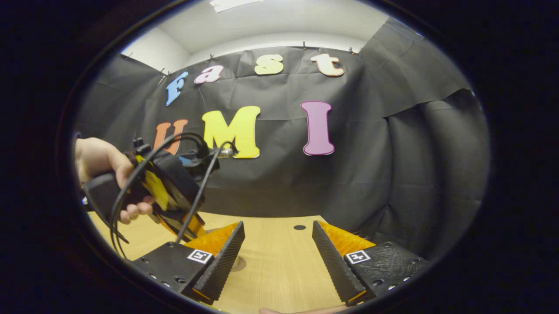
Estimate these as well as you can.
Query: Is the point at (219, 67) at a shallower depth than the point at (260, 245)? Return a boolean.
Result: False
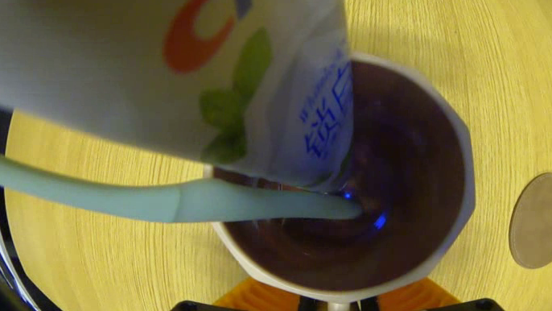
Query: Is the point at (501, 193) at a shallower depth than the point at (390, 36)? Return a boolean.
Result: True
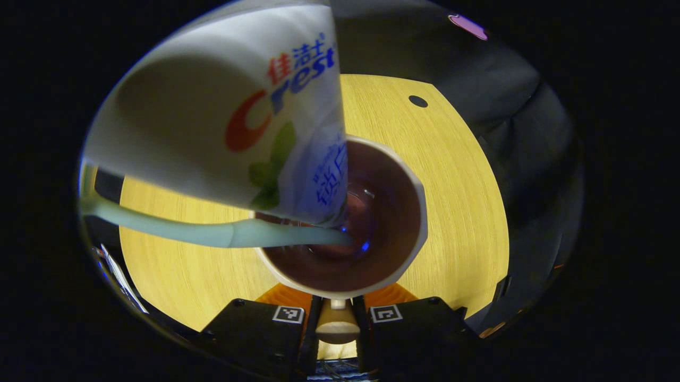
Query: Is the point at (422, 240) at a shallower depth than the point at (364, 247)? Return a boolean.
Result: True
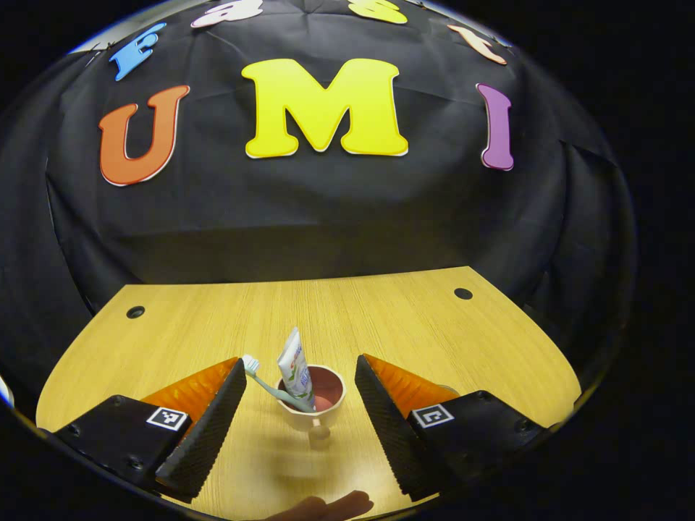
Query: Is the point at (374, 331) at a shallower depth than the point at (347, 297)? Return a boolean.
Result: True
